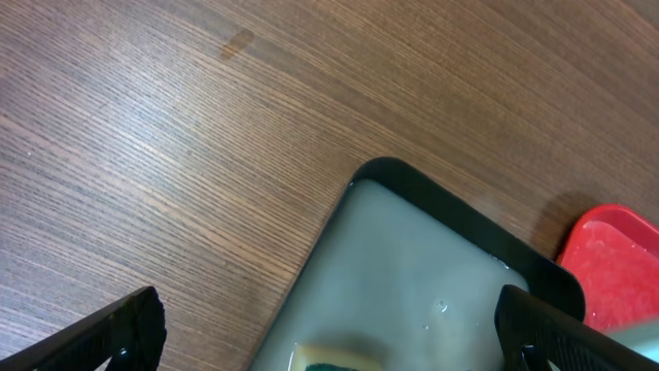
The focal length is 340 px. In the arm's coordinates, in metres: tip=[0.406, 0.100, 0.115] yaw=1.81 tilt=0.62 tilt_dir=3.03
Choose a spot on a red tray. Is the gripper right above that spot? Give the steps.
Red tray: at (610, 257)
Going straight down, the gripper lands at: (281, 260)
Offset right in the picture ≈ 0.281 m
Offset up in the picture ≈ -0.001 m
Picture right, in the arm's axes = (cos(yaw), sin(yaw)) = (cos(1.81), sin(1.81)) = (-0.237, 0.972)
Picture up, in the arm's axes = (-sin(yaw), cos(yaw)) = (-0.972, -0.237)
Move = offset right × picture right + offset up × picture up = 0.281 × (-0.237, 0.972) + (-0.001) × (-0.972, -0.237) = (-0.066, 0.273) m
Goal = tip + move = (0.406, 0.100) + (-0.066, 0.273) = (0.340, 0.373) m
Distance to move = √((-0.066)² + 0.273²) = 0.281 m
Lined up (within 0.02 m)? 0.281 ≥ 0.02, so no
